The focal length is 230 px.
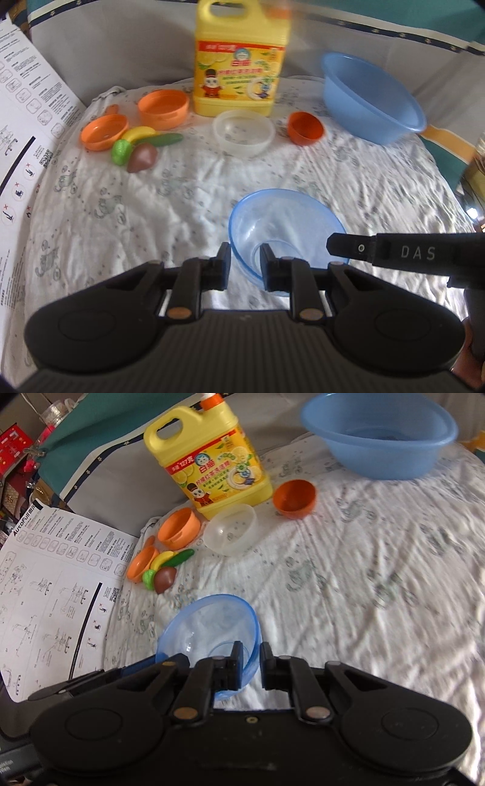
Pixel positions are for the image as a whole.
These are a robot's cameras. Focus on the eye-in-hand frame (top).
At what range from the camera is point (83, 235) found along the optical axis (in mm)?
232

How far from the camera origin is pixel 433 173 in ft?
1.291

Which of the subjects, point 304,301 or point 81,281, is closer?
point 304,301

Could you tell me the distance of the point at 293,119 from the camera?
14.46 inches

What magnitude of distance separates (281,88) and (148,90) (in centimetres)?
29.5

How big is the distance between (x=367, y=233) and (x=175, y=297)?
0.293m

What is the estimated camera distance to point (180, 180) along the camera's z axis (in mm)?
297

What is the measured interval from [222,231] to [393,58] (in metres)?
0.612

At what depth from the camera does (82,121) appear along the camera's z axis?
35.6cm

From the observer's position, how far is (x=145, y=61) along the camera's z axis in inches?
16.59

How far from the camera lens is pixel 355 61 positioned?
0.445 metres

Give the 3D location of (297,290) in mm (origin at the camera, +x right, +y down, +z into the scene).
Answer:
(19, 35, 75)

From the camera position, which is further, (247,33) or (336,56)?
(336,56)

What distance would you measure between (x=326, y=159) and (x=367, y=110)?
0.123 meters

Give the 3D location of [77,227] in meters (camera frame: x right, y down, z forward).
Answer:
(-0.222, 0.044, 0.236)

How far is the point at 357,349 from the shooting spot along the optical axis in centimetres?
4.1

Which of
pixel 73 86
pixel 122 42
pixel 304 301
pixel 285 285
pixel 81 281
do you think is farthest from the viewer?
pixel 73 86
